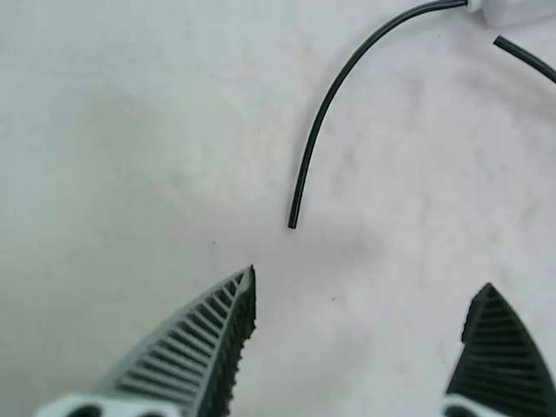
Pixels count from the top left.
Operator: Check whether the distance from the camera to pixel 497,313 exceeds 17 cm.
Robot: nope
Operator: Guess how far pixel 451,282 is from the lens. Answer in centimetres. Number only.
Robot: 15.3
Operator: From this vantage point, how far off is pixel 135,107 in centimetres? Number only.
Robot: 19.0
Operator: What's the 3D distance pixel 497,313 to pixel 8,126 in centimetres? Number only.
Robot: 22.8
